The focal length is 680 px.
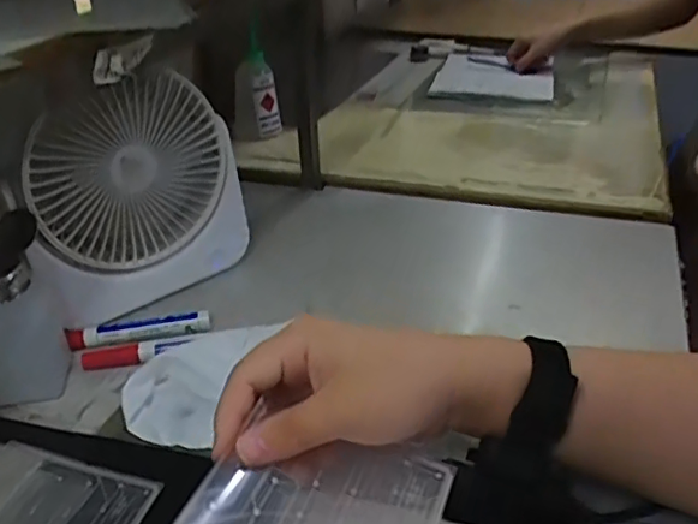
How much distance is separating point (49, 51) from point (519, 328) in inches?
22.40

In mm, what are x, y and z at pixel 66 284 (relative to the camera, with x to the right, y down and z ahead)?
(-225, 18, 538)

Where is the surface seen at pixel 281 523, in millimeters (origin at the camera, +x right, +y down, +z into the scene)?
(-32, 124, 320)

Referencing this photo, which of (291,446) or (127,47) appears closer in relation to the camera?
(291,446)

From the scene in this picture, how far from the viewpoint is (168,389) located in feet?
1.58

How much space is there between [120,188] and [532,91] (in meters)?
0.82

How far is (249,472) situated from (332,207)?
441 millimetres

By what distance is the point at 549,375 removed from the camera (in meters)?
0.35

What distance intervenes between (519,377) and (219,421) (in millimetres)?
155

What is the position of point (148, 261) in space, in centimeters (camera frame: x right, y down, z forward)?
(-17.0, -0.1, 57.3)

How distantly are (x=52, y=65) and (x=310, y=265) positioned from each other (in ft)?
1.46

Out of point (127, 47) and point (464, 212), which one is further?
point (464, 212)

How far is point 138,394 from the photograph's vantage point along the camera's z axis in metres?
0.47

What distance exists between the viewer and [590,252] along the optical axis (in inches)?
28.10

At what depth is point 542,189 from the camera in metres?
0.77

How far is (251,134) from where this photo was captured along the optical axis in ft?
3.12

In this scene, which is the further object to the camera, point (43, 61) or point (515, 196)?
point (515, 196)

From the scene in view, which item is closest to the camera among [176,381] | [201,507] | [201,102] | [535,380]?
[201,507]

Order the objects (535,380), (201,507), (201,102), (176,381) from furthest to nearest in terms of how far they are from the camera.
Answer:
(201,102)
(176,381)
(535,380)
(201,507)

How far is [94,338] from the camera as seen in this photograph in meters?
0.54

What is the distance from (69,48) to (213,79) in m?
0.56

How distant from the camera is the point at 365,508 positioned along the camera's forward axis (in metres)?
0.34

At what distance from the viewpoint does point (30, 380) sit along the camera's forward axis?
0.48 m
